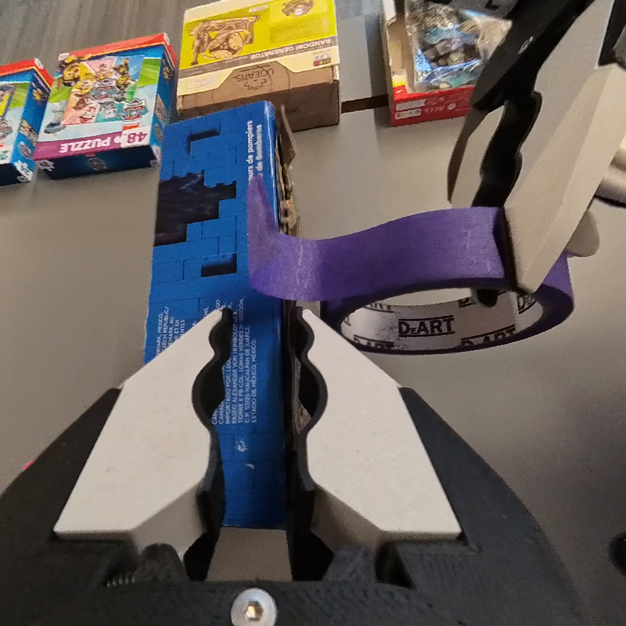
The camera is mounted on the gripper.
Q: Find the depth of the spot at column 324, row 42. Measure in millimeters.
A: Roughly 504 mm.
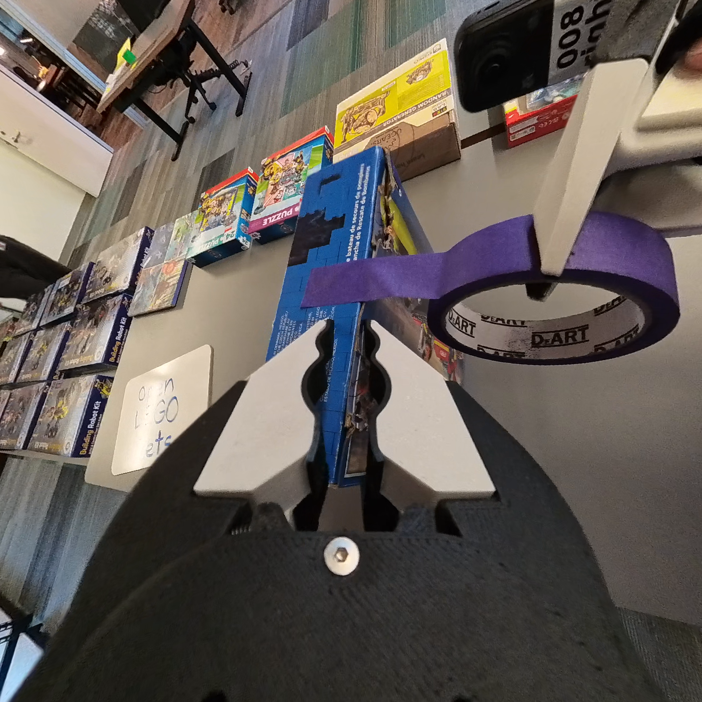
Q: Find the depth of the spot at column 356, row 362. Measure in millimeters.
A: Roughly 143 mm.
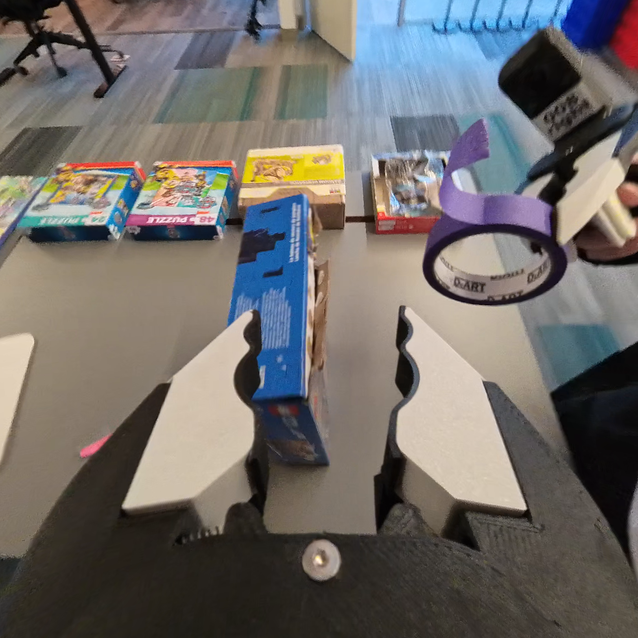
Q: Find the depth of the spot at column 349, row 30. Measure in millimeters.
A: Roughly 2795 mm.
